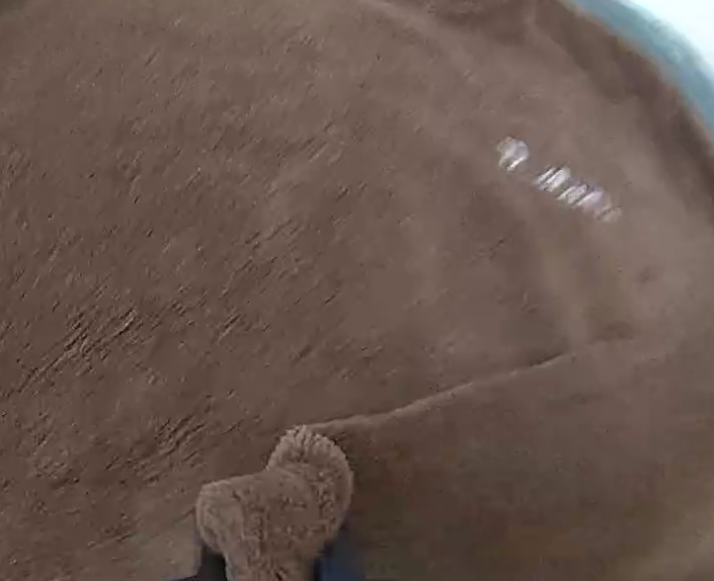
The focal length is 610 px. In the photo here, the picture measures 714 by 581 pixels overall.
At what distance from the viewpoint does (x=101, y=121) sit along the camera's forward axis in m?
0.173

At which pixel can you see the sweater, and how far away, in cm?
[285, 482], 10.2 cm

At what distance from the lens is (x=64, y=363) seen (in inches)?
5.20

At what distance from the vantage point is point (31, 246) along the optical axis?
143mm

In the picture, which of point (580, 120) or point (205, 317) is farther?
point (580, 120)

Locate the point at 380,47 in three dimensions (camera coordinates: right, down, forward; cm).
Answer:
(1.3, -10.7, 25.4)

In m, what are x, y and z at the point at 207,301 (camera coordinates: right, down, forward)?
(-0.039, 0.003, 0.156)

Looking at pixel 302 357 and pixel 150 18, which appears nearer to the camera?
pixel 302 357

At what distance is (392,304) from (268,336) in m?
0.041

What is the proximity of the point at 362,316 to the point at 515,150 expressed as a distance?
0.125m

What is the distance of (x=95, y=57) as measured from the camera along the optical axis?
7.34 inches

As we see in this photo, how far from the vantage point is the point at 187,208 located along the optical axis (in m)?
0.169

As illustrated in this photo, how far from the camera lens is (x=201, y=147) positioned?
7.19 inches

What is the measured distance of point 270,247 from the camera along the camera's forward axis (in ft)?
0.565

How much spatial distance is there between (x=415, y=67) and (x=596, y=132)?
11.1 cm

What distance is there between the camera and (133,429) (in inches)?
5.16

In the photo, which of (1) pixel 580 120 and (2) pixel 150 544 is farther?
(1) pixel 580 120

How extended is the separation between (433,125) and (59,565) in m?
0.201
